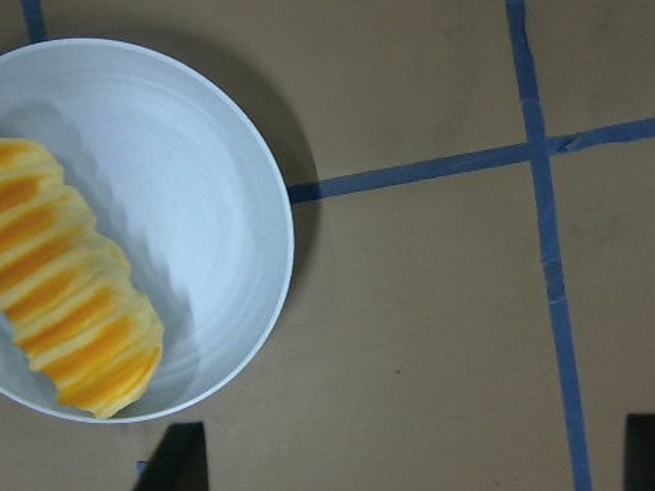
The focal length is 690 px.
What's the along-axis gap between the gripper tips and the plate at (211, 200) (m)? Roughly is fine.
Around 0.22m to go.

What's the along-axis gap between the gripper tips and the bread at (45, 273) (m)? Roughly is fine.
Around 0.17m to go.

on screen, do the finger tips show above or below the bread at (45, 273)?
In the picture, the finger tips are below the bread at (45, 273).

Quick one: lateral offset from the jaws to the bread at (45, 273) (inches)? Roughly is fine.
Roughly 6in left for the bread at (45, 273).

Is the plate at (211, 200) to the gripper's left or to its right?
Confirmed: left.

